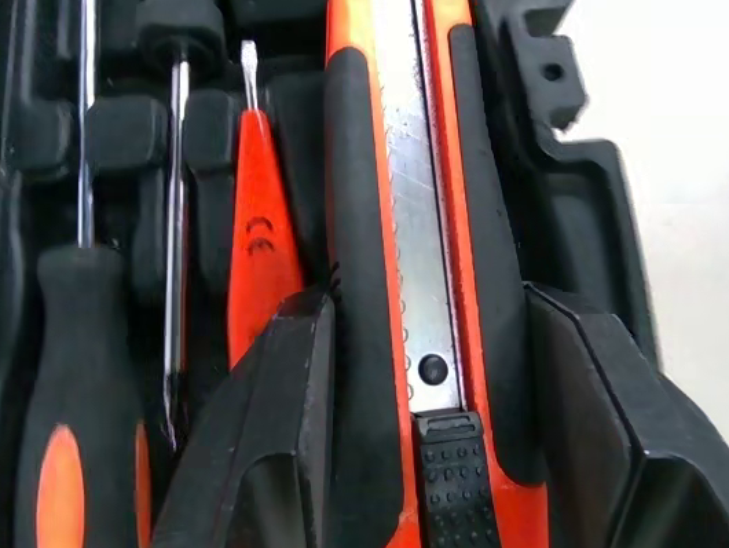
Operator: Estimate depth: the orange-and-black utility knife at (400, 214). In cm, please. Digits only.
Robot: 9.7
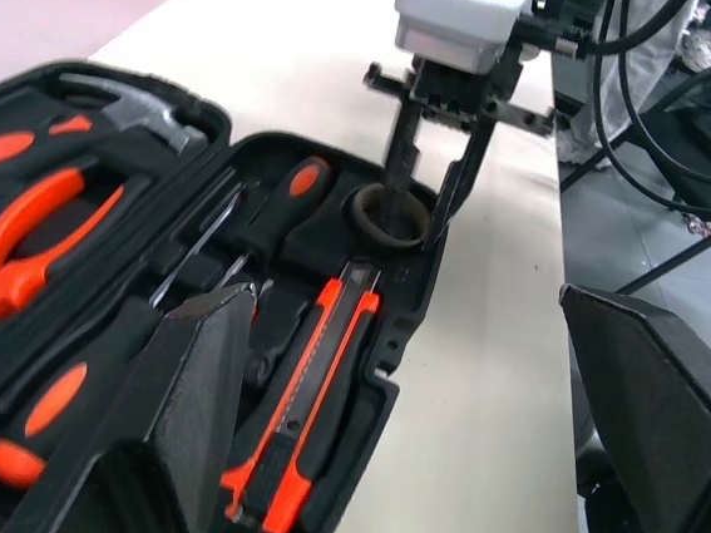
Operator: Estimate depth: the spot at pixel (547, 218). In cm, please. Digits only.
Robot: 34.9
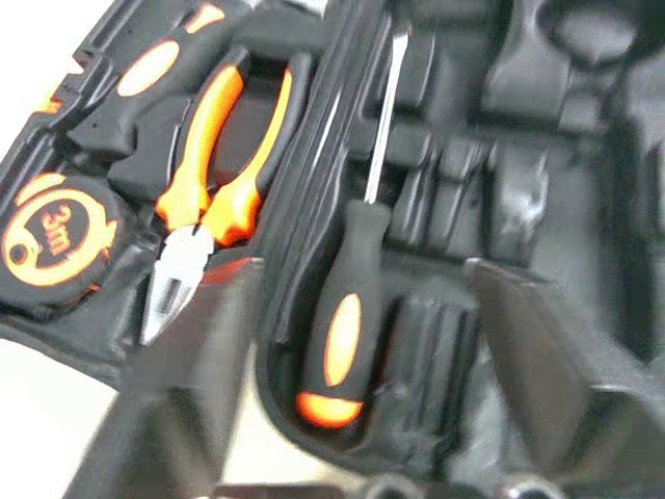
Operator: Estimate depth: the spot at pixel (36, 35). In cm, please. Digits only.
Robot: 27.0
